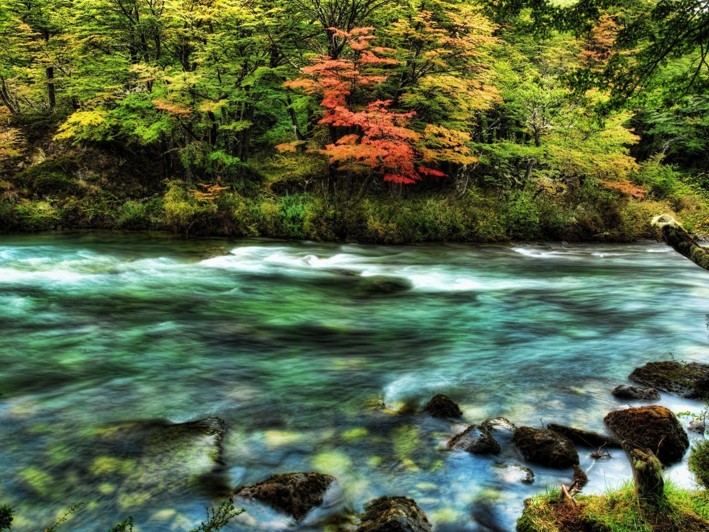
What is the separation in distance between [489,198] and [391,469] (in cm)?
1703

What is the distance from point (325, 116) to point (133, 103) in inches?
259

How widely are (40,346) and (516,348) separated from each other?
22.4 ft

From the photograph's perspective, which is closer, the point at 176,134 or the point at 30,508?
the point at 30,508

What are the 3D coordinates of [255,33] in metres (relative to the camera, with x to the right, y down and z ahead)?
(-3.33, -7.78, 16.00)

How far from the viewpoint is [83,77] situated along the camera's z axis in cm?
1712

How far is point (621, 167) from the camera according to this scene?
2044 cm

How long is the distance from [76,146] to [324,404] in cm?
1709

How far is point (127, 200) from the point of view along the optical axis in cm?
1735

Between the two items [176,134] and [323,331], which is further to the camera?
[176,134]

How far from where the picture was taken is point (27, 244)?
1321 cm

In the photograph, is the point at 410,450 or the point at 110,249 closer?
the point at 410,450

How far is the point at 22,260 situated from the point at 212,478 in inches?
406

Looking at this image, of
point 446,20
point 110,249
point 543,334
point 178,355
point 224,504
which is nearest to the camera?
point 224,504

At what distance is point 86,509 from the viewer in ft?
11.2

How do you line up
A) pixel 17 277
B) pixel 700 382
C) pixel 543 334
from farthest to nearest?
pixel 17 277
pixel 543 334
pixel 700 382

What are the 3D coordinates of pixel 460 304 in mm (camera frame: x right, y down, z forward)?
(2192, 806, 10008)

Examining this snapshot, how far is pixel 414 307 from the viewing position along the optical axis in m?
9.73

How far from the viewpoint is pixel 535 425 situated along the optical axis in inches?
186

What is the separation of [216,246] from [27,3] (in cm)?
1166

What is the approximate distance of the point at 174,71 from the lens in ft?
54.1

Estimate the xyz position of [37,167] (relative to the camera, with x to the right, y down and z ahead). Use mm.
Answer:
(-11229, -3485, 16743)

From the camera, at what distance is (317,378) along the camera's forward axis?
6.05 metres
